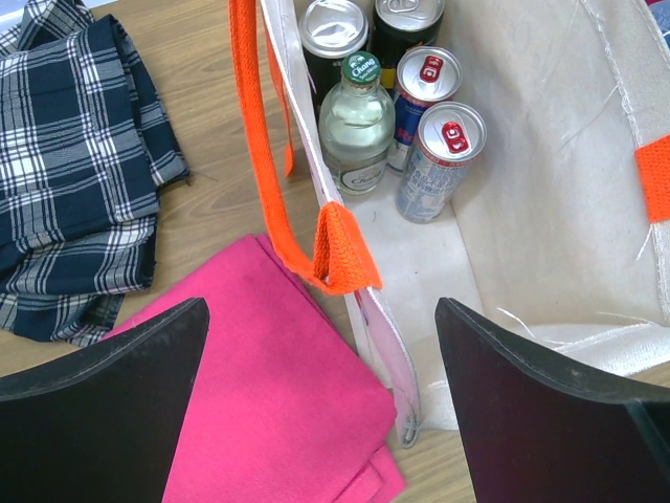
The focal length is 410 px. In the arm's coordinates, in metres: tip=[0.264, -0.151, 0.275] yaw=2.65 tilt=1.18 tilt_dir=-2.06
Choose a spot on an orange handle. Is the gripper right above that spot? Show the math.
Orange handle: pixel (342, 267)
Spot straight below the gripper: (331, 354)
Offset right in the image ≈ 0.008 m
Offset up in the image ≈ 0.018 m
Image right, in the arm's axes = (cos(yaw), sin(yaw)) = (cos(2.65), sin(2.65)) = (-0.882, 0.472)
Image up, in the arm's axes = (-sin(yaw), cos(yaw)) = (-0.472, -0.882)
Move = offset right × image right + offset up × image up = 0.008 × (-0.882, 0.472) + 0.018 × (-0.472, -0.882) = (-0.016, -0.012) m
New position = tip + move = (0.264, -0.151) + (-0.016, -0.012) = (0.248, -0.163) m
Length of the move = √((-0.016)² + (-0.012)²) = 0.02000 m
Lined up (within 0.02 m)? 0.02000 ≥ 0.02, so no
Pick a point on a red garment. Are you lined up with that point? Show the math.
Red garment: pixel (289, 419)
Spot straight below the gripper: (331, 354)
Offset right in the image ≈ -0.037 m
Offset up in the image ≈ -0.056 m
Image right, in the arm's axes = (cos(yaw), sin(yaw)) = (cos(2.65), sin(2.65)) = (-0.882, 0.472)
Image up, in the arm's axes = (-sin(yaw), cos(yaw)) = (-0.472, -0.882)
Move = offset right × image right + offset up × image up = -0.037 × (-0.882, 0.472) + (-0.056) × (-0.472, -0.882) = (0.059, 0.032) m
New position = tip + move = (0.264, -0.151) + (0.059, 0.032) = (0.323, -0.119) m
Length of the move = √(0.059² + 0.032²) = 0.067 m
Lined up (within 0.02 m)? 0.067 ≥ 0.02, so no
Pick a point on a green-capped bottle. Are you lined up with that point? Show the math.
Green-capped bottle: pixel (357, 121)
Spot straight below the gripper: (331, 354)
Offset right in the image ≈ 0.022 m
Offset up in the image ≈ 0.167 m
Image right, in the arm's axes = (cos(yaw), sin(yaw)) = (cos(2.65), sin(2.65)) = (-0.882, 0.472)
Image up, in the arm's axes = (-sin(yaw), cos(yaw)) = (-0.472, -0.882)
Move = offset right × image right + offset up × image up = 0.022 × (-0.882, 0.472) + 0.167 × (-0.472, -0.882) = (-0.098, -0.137) m
New position = tip + move = (0.264, -0.151) + (-0.098, -0.137) = (0.166, -0.288) m
Length of the move = √((-0.098)² + (-0.137)²) = 0.168 m
Lined up (within 0.02 m)? 0.168 ≥ 0.02, so no
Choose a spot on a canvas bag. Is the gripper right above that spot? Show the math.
Canvas bag: pixel (550, 240)
Spot straight below the gripper: (331, 354)
Offset right in the image ≈ 0.150 m
Offset up in the image ≈ 0.067 m
Image right, in the arm's axes = (cos(yaw), sin(yaw)) = (cos(2.65), sin(2.65)) = (-0.882, 0.472)
Image up, in the arm's axes = (-sin(yaw), cos(yaw)) = (-0.472, -0.882)
Move = offset right × image right + offset up × image up = 0.150 × (-0.882, 0.472) + 0.067 × (-0.472, -0.882) = (-0.164, 0.012) m
New position = tip + move = (0.264, -0.151) + (-0.164, 0.012) = (0.100, -0.139) m
Length of the move = √((-0.164)² + 0.012²) = 0.164 m
Lined up (within 0.02 m)? 0.164 ≥ 0.02, so no
